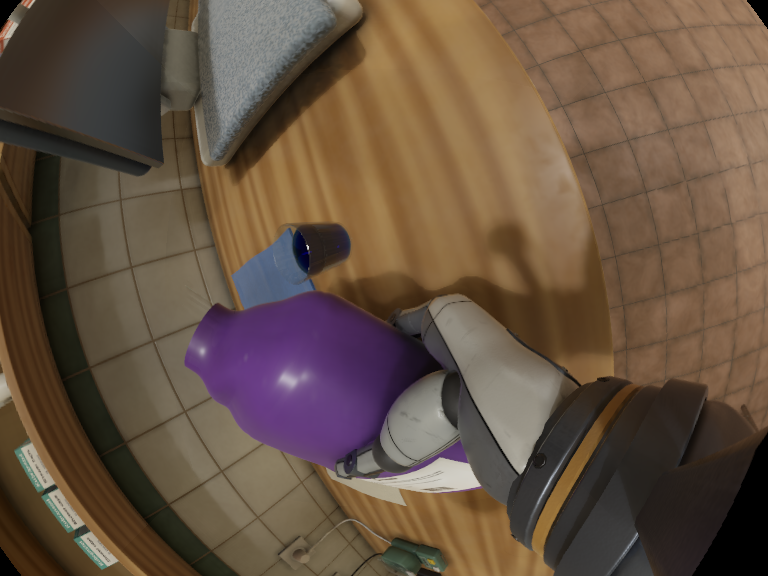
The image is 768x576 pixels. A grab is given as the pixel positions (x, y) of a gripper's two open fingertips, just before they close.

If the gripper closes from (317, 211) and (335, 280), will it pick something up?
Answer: Yes

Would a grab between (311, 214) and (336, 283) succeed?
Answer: Yes

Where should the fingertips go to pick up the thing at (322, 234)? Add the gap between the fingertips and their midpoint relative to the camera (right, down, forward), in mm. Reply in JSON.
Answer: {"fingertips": [[319, 212], [334, 278]], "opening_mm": 78, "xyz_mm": [-66, -49, 313]}

